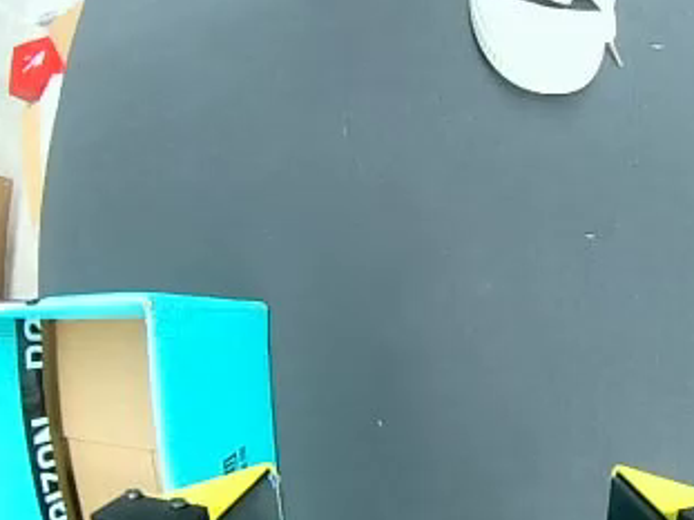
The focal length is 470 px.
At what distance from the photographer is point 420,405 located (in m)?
0.303

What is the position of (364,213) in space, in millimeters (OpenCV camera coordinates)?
(12, -32, 321)

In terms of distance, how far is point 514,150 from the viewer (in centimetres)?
30.7

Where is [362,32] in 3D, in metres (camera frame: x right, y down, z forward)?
(0.005, -0.176, 0.336)

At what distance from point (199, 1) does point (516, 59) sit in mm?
282

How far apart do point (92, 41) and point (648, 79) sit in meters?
0.508

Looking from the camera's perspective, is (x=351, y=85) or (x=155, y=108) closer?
(x=351, y=85)

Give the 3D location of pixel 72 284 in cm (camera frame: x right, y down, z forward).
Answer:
(-24.4, 1.5, 36.6)

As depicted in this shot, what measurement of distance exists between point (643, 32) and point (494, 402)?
318 mm

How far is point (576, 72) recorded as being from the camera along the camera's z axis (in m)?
0.278

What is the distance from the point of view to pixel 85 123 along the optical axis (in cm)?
38.1

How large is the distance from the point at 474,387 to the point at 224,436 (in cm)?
16.4

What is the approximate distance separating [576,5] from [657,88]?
103 millimetres

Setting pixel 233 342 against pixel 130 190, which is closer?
pixel 233 342

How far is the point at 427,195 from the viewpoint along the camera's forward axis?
31.5 centimetres

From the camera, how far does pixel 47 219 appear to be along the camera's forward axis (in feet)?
1.245

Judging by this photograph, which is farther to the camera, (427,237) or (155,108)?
(155,108)

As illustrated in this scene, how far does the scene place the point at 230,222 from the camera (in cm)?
33.9

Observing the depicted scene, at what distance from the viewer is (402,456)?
0.989 ft

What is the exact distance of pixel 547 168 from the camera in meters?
0.301

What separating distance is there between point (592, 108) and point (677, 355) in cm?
19.3
